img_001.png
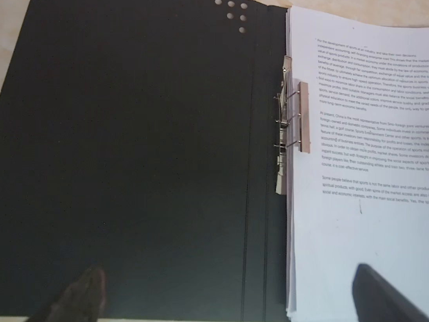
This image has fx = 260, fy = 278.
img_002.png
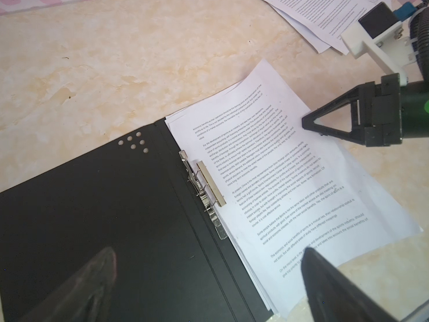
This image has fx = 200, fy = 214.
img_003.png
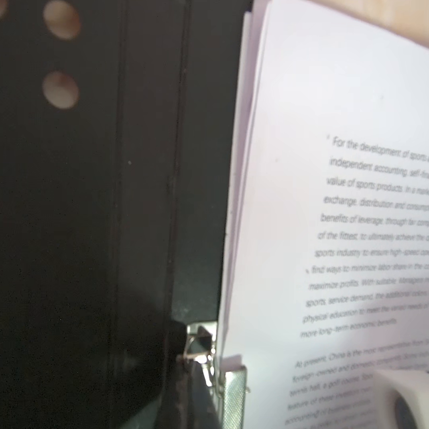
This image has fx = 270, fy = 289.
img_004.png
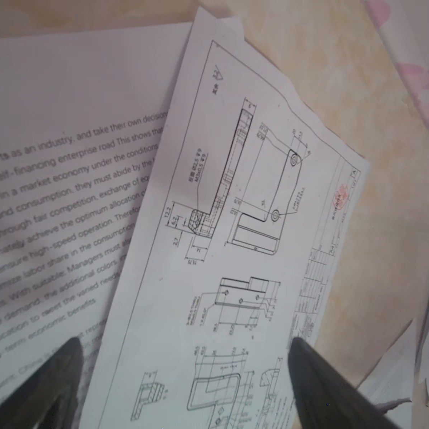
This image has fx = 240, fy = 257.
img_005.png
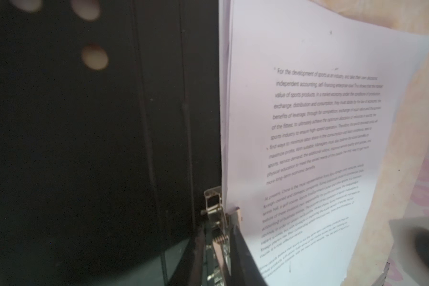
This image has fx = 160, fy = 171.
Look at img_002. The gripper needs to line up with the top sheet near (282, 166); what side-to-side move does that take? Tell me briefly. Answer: Maybe 5.0 in to the right.
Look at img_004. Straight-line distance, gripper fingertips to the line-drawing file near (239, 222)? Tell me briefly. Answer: The fingertips are 3.5 in from the line-drawing file near (239, 222).
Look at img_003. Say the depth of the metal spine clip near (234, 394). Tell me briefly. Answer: About 4.2 in from the camera.
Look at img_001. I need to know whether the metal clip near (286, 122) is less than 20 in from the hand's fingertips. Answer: yes
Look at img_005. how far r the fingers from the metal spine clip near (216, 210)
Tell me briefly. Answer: roughly 0.6 in
